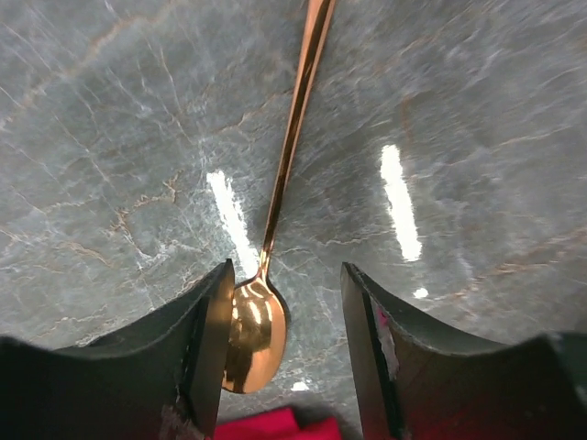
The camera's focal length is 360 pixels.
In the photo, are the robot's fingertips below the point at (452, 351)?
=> no
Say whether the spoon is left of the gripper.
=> yes
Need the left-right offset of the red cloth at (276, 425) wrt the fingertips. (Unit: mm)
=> 7 left
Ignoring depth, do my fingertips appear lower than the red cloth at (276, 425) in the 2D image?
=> no
